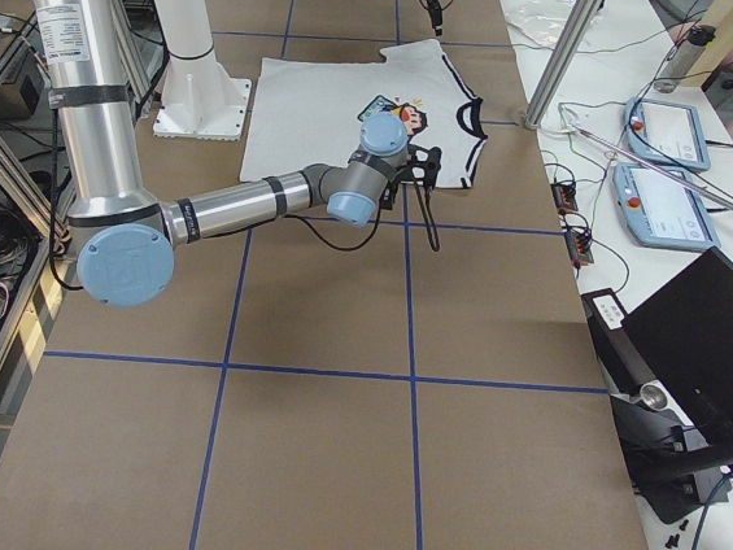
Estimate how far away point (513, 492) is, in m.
0.884
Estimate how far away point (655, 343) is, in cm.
94.5
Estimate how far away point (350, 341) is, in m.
1.053
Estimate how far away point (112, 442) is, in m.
0.935
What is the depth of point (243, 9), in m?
1.800
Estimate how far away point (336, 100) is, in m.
1.511
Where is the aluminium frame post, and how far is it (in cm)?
(579, 23), 115.8 cm
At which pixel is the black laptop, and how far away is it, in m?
(667, 362), 0.933 m
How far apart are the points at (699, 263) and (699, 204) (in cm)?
73.0
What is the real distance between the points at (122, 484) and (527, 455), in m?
0.767
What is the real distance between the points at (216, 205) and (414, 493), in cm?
63.9
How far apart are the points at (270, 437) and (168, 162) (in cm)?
80.2
